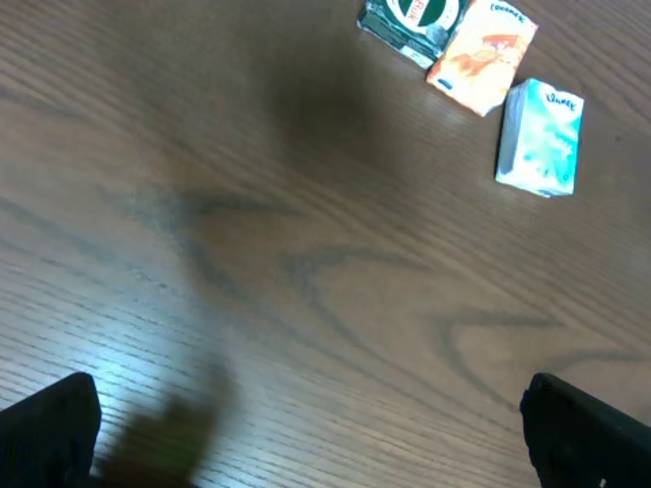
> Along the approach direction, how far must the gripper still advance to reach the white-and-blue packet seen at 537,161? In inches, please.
roughly 9.1 in
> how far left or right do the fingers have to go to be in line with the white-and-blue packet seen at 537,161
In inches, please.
right 6.4 in
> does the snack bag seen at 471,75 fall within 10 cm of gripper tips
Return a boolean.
false
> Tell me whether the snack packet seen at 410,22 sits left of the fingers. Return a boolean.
false
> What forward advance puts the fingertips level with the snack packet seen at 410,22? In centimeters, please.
roughly 25.4 cm
